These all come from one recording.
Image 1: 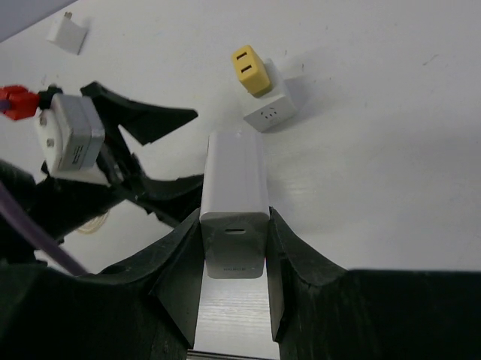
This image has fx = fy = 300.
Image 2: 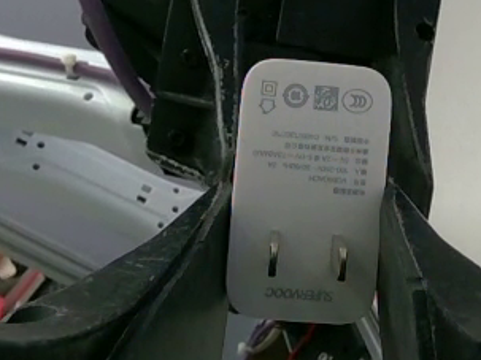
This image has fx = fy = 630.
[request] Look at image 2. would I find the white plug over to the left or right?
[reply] right
